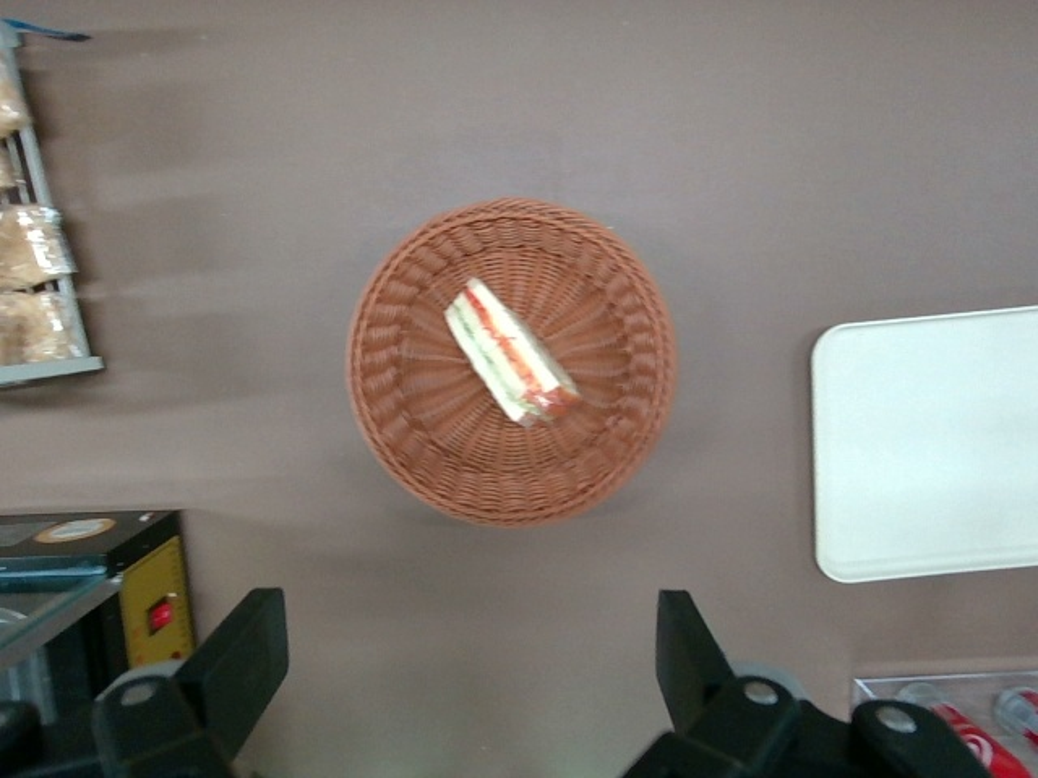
The physical width of the basket comes out to 293 millimetres.
The estimated width of the sandwich is 55 millimetres.
In camera coordinates, the basket has a depth of 601 millimetres.
